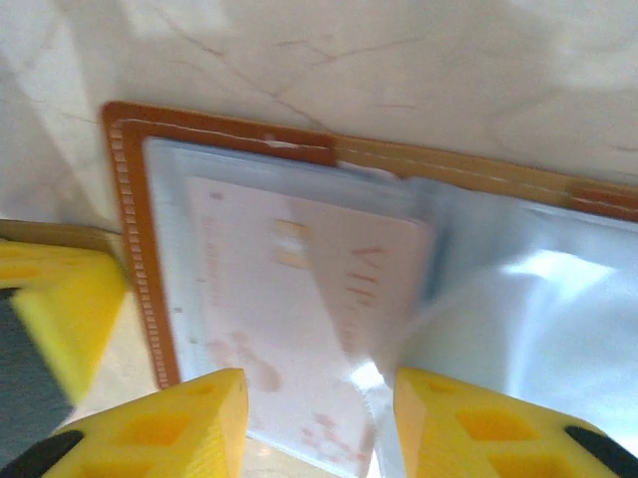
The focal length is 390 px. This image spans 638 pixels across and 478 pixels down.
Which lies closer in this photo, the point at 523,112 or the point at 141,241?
the point at 523,112

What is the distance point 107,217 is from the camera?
118mm

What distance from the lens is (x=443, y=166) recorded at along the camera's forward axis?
7.5 centimetres

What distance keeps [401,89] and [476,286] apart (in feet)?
0.136

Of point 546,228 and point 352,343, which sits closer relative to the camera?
point 546,228

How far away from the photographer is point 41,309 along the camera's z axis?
0.290 ft

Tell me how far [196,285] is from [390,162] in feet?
0.202

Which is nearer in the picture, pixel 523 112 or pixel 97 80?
pixel 523 112

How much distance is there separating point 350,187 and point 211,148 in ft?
0.108

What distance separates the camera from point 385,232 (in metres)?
0.080

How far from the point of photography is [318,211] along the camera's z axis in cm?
8.3

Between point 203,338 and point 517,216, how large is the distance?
8.9 cm

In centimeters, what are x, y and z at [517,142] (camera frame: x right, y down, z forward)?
(3.7, -1.8, 7.1)

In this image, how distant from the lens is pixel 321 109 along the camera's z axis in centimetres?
8.0

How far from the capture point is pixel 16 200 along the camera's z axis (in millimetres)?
129

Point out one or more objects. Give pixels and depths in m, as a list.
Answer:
- pale credit card (289, 299): 0.096 m

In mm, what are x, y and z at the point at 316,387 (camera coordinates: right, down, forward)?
(1, 41, 107)

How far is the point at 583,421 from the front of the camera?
0.210 ft
